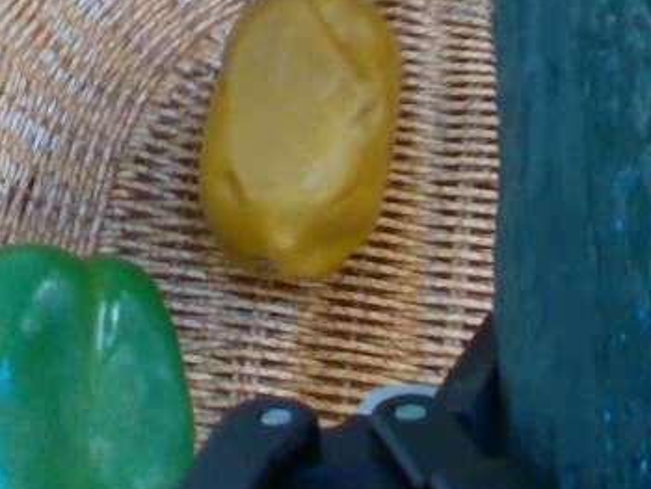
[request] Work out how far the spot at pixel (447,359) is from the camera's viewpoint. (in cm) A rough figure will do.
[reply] 34 cm
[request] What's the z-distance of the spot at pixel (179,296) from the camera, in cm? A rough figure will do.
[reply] 35 cm
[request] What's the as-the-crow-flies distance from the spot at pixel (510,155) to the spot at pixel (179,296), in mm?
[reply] 212 mm
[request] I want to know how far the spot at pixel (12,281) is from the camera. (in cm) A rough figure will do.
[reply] 28 cm
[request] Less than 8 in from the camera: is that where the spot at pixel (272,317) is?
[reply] no
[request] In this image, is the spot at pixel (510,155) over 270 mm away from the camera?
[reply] no
